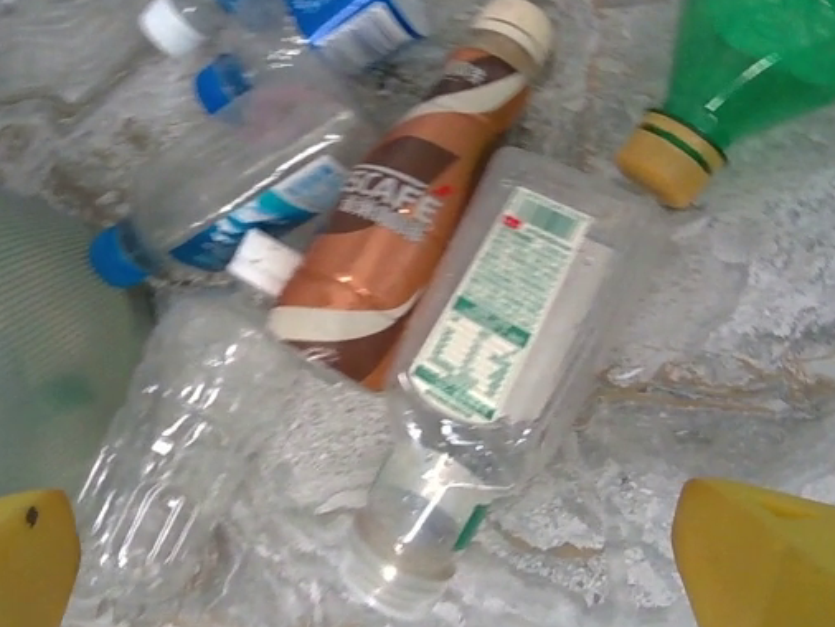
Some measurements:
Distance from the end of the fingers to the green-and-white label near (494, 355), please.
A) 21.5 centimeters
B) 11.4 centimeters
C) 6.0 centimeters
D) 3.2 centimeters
B
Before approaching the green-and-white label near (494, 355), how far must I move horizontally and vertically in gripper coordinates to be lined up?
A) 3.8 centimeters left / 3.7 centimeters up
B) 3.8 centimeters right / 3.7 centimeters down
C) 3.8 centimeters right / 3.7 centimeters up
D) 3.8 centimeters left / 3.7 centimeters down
B
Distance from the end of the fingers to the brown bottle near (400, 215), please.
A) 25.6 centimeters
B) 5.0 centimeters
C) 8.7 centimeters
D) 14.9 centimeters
D
